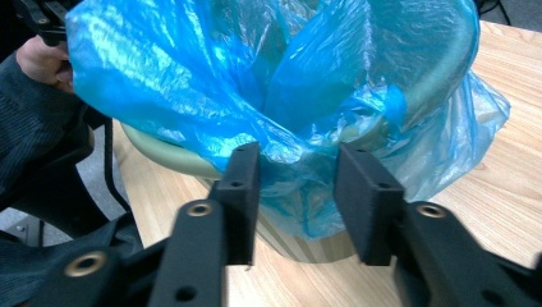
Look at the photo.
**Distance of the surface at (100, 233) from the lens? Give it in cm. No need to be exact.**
42

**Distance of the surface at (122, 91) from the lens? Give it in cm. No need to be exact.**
14

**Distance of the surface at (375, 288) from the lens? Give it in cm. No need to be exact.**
24

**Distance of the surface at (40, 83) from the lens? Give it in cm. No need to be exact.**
30

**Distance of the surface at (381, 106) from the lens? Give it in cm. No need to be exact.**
13

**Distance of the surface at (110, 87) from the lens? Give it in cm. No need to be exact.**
14

